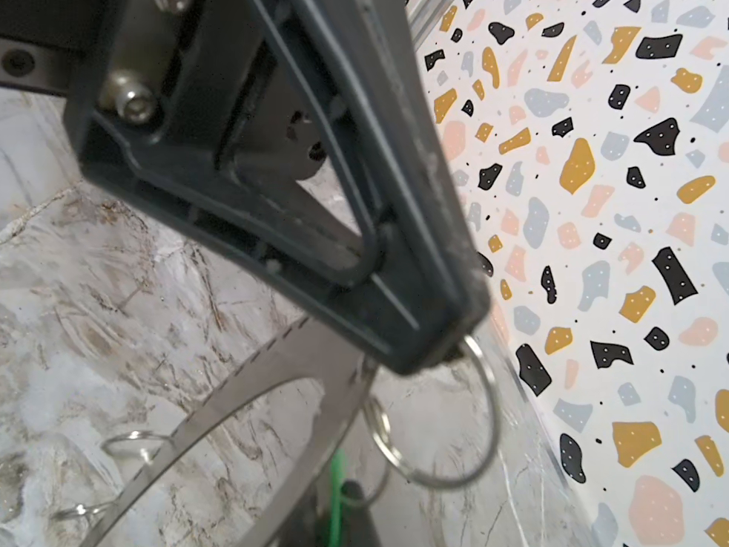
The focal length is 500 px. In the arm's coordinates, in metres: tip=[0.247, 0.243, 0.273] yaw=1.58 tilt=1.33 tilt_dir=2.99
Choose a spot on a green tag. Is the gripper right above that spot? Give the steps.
Green tag: at (335, 526)
Going straight down, the gripper lands: below the image
Gap right in the image ≈ -0.005 m
Gap up in the image ≈ -0.007 m (as if seen from straight overhead; perspective puts the point's pixel above the landing spot)
Image right, in the arm's axes = (cos(yaw), sin(yaw)) = (cos(1.58), sin(1.58)) = (-0.009, 1.000)
Image up, in the arm's axes = (-sin(yaw), cos(yaw)) = (-1.000, -0.009)
Move = gap right × image right + gap up × image up = -0.005 × (-0.009, 1.000) + (-0.007) × (-1.000, -0.009) = (0.007, -0.005) m
Target = tip + move = (0.247, 0.243) + (0.007, -0.005) = (0.254, 0.238) m
Distance to move = √(0.007² + (-0.005)²) = 0.009 m
Lined up (within 0.02 m)? 0.009 < 0.02, so yes
